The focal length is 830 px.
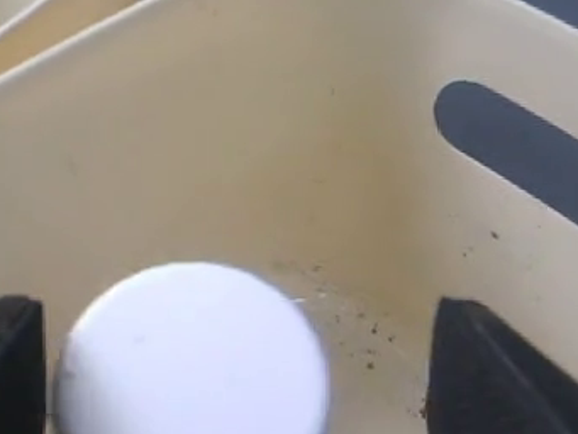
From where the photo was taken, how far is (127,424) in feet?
0.388

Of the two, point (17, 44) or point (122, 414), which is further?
point (17, 44)

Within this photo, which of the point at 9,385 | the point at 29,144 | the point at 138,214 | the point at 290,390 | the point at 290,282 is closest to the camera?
the point at 9,385

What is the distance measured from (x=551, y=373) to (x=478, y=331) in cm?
1.1

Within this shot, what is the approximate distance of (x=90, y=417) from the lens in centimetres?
11.8

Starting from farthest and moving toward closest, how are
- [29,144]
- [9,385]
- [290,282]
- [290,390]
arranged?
[290,282]
[29,144]
[290,390]
[9,385]

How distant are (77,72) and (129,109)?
0.85 inches

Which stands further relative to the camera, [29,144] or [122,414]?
[29,144]

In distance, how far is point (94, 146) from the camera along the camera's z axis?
0.683 feet

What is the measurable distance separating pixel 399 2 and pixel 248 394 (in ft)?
0.464

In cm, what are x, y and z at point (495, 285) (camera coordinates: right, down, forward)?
(6.6, 2.1, 27.5)

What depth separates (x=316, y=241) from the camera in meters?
0.294

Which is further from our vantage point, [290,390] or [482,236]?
[482,236]

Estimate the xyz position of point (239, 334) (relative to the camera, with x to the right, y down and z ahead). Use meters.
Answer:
(-0.007, 0.018, 0.128)

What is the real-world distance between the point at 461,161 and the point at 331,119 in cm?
4.1

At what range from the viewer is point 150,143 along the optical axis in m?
0.223

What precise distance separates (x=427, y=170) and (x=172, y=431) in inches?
6.38

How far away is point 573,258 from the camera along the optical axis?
245 millimetres

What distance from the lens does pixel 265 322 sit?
0.129 m

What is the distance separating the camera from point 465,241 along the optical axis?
0.272 meters

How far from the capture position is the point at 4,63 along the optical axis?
190mm

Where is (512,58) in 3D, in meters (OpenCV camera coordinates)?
(0.059, -0.042, 0.221)

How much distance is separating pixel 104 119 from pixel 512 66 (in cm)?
10.8
